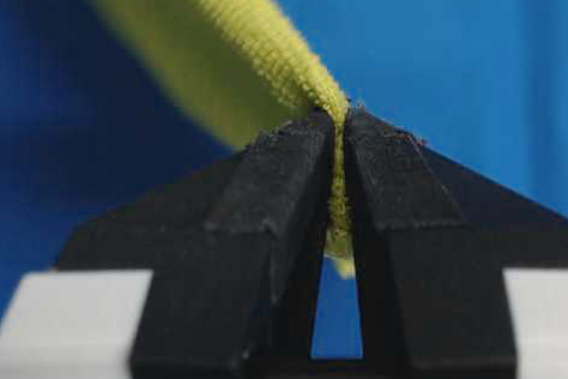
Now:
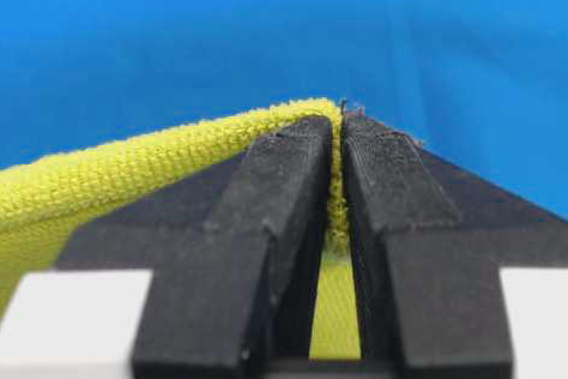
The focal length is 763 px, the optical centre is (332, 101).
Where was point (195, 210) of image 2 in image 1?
on the gripper
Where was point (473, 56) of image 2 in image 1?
out of view
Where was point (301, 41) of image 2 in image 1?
out of view
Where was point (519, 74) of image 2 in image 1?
out of view
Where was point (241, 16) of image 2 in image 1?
out of view
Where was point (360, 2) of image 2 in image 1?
out of view
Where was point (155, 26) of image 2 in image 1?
out of view
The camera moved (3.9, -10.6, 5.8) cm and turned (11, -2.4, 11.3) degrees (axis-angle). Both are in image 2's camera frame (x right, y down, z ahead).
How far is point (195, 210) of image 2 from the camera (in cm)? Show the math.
In image 1: it moves with the camera, so can't triangulate
Estimated depth ≈ 8.6 cm
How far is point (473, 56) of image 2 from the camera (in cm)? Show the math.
In image 1: out of view, so can't triangulate
Estimated depth ≈ 30.8 cm
